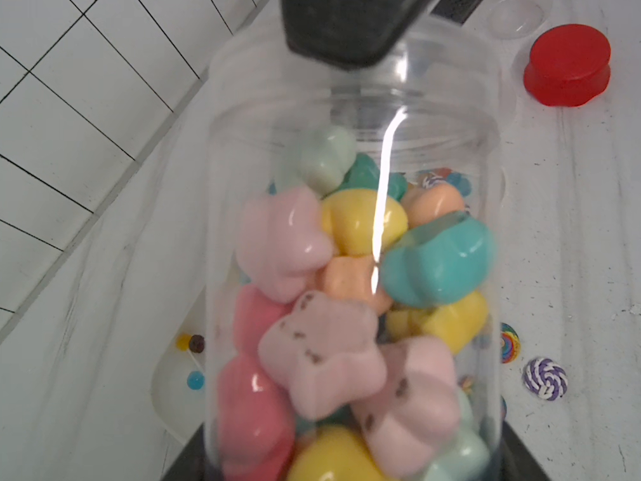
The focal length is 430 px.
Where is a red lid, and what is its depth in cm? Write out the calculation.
Location: (565, 77)
Opposite edges: (566, 105), (568, 25)
Apparent size = √((568 - 566)² + (105 - 25)²) = 80 px
Actual size ≈ 6.8 cm
Depth = focal length × actual size / apparent size = 430 × 6.8 / 80 = 36.5 cm
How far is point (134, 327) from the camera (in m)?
0.398
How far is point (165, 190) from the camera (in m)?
0.467
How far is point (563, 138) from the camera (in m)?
0.369
